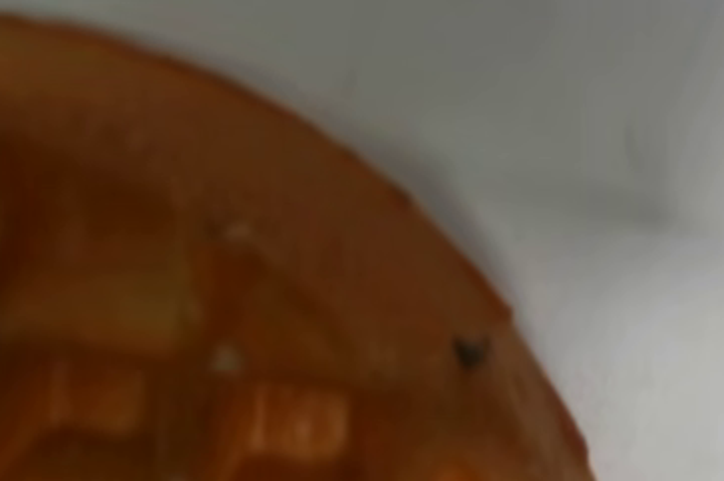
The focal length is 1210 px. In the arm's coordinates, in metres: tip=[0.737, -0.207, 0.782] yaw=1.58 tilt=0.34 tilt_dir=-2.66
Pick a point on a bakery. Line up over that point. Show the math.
Bakery: at (239, 336)
Where the gripper would land: (325, 378)
Gap right in the image ≈ -0.008 m
Gap up in the image ≈ 0.005 m
Image right, in the arm's axes = (cos(yaw), sin(yaw)) = (cos(1.58), sin(1.58)) = (-0.009, 1.000)
Image up, in the arm's axes = (-sin(yaw), cos(yaw)) = (-1.000, -0.009)
Move = gap right × image right + gap up × image up = -0.008 × (-0.009, 1.000) + 0.005 × (-1.000, -0.009) = (-0.005, -0.008) m
New position = tip + move = (0.737, -0.207) + (-0.005, -0.008) = (0.732, -0.215) m
Distance to move = √((-0.005)² + (-0.008)²) = 0.009 m
Lined up before moving (within 0.02 m)? 0.009 < 0.02, so yes
